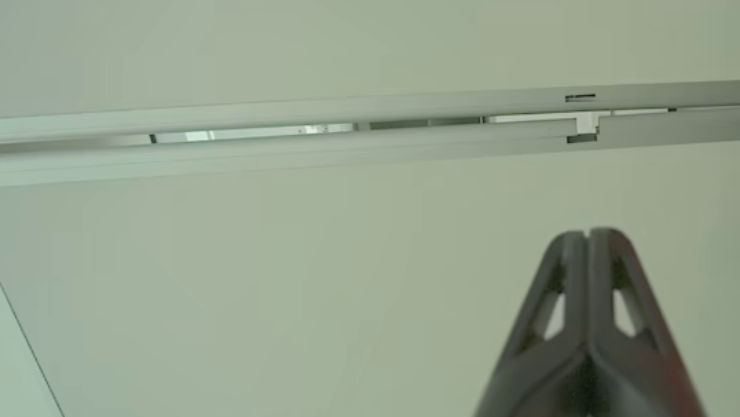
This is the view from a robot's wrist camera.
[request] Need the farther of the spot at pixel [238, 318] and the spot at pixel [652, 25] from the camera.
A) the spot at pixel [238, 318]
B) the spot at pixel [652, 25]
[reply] A
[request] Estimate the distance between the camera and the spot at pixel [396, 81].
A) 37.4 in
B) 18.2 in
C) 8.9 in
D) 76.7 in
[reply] B
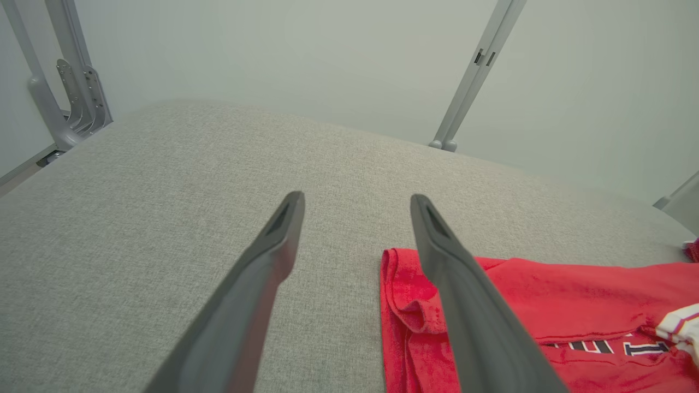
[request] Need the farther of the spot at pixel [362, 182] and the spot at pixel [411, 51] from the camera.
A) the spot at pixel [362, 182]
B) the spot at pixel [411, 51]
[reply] B
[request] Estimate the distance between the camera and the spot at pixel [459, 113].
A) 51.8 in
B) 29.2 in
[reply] B
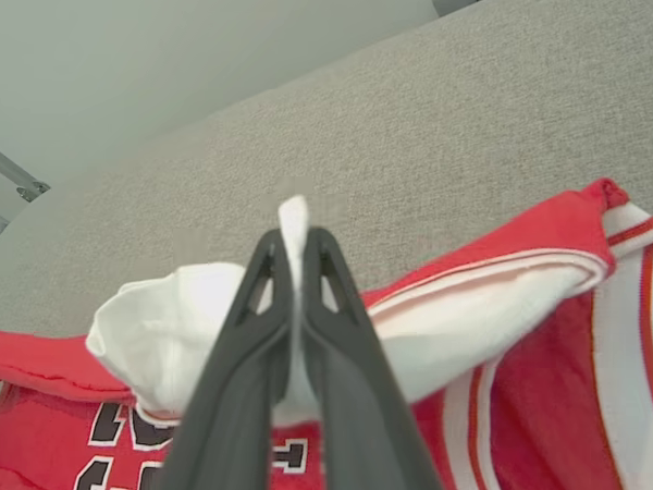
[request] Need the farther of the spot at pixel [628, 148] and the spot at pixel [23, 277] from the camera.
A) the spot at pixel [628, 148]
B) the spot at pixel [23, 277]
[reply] B
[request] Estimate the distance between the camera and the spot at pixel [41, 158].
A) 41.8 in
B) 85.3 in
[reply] A
